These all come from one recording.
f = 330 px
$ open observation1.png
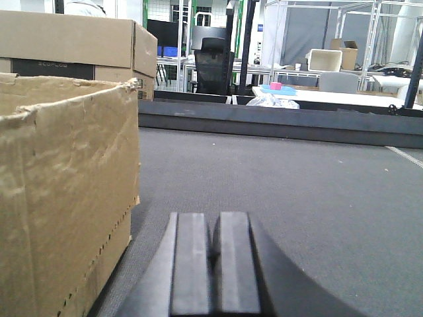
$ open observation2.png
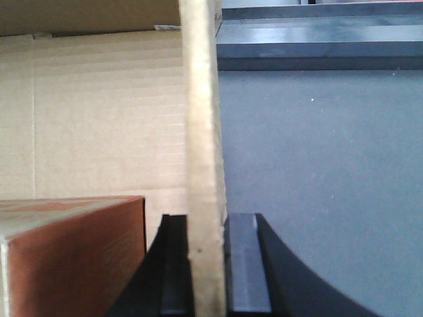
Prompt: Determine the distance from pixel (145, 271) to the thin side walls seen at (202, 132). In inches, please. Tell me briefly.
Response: Just about 1.5in.

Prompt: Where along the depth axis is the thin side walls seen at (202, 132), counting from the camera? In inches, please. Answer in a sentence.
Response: It's 3.2in away.

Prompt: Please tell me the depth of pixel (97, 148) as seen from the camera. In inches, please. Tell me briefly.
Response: About 10.7in.

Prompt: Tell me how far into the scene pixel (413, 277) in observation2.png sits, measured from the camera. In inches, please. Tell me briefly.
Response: About 18.2in from the camera.

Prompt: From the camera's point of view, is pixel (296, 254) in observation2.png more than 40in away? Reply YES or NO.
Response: NO.

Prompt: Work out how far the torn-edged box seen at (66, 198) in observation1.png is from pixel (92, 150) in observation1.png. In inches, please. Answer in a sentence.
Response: I'd say 2.0in.

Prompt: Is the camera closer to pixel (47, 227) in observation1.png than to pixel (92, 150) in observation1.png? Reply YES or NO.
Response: YES.

